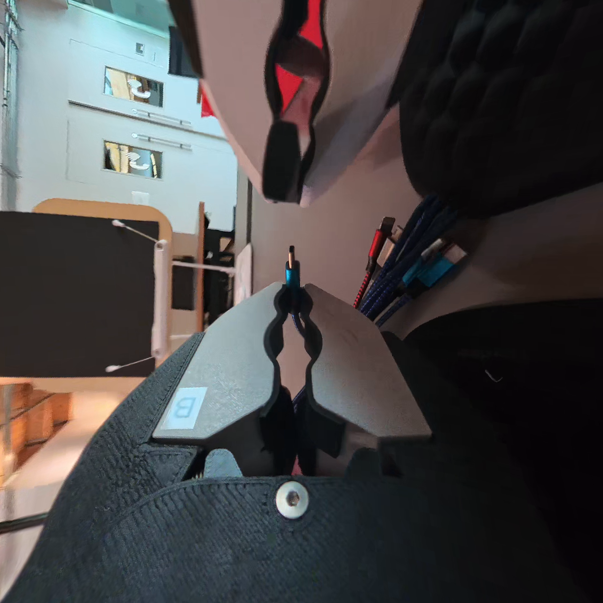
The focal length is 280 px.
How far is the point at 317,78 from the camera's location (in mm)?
134

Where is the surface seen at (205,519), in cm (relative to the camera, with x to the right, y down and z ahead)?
(-1.6, 3.7, 4.6)

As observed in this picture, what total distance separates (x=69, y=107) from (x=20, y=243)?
204.93 inches

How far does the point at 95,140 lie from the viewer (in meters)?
4.082

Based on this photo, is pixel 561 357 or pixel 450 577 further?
pixel 561 357

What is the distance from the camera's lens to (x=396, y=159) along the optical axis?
0.567 feet

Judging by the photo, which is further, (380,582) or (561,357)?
(561,357)

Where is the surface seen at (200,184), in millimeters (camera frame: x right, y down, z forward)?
(-1685, -1946, 4654)

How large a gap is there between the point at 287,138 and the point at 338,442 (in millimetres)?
83

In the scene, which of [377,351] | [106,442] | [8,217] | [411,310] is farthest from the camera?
[8,217]

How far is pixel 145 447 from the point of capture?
0.198ft

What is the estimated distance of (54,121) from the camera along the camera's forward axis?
3.882m

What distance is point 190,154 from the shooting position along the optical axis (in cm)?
459.8

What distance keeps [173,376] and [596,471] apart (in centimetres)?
11.3

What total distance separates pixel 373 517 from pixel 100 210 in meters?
0.616

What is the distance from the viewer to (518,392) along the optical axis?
8.9 cm

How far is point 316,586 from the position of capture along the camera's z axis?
0.129 ft

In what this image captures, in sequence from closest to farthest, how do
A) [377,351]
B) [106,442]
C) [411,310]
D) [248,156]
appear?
[106,442]
[377,351]
[248,156]
[411,310]

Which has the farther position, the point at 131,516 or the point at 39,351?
the point at 39,351

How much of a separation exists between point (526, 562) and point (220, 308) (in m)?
2.098

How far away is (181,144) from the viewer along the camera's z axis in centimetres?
454.8

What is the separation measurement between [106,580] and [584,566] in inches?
4.32

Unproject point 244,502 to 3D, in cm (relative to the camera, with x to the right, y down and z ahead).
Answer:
(-1.0, 3.5, 4.8)
